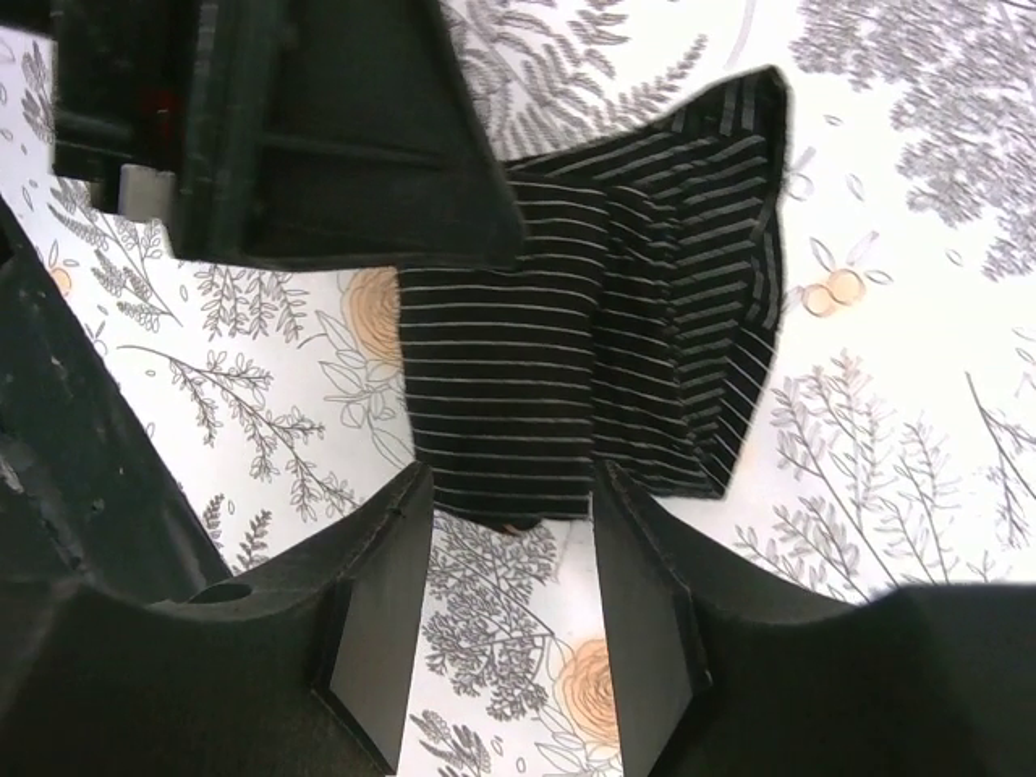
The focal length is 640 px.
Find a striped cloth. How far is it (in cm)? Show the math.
Position in the image: (620, 347)
Edges: (400, 335), (782, 277)
Size in pixels = √((782 − 400)² + (335 − 277)²) = 386 px
True size ≈ 11.0 cm
Depth = focal length × true size ÷ size in pixels = 640 × 11.0 ÷ 386 = 18.2 cm
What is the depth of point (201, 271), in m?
0.224
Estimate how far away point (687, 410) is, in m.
0.177
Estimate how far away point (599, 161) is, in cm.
17.7
